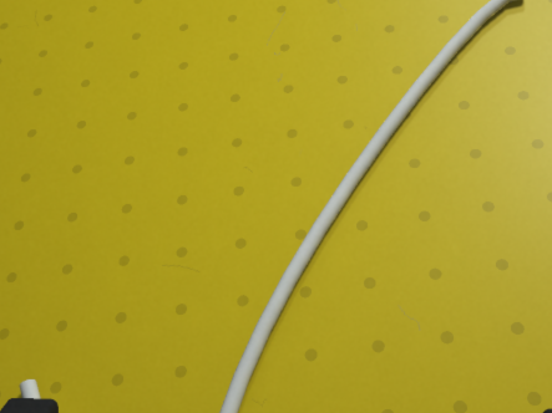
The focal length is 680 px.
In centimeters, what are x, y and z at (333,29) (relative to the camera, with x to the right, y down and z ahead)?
(1.8, -5.4, 20.7)

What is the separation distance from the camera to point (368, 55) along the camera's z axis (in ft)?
0.655

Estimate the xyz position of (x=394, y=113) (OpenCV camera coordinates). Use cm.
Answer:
(3.2, -2.5, 18.3)

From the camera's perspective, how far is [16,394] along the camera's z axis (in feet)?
0.563

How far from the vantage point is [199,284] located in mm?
176

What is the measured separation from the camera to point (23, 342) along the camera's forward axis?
17.8cm

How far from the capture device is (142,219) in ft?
0.619

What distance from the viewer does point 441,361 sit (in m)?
0.153

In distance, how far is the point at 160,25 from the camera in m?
0.223

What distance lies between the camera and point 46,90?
21.9 cm

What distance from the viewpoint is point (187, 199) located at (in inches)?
7.43

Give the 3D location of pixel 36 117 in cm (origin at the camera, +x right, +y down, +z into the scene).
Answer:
(-7.4, -2.8, 21.5)
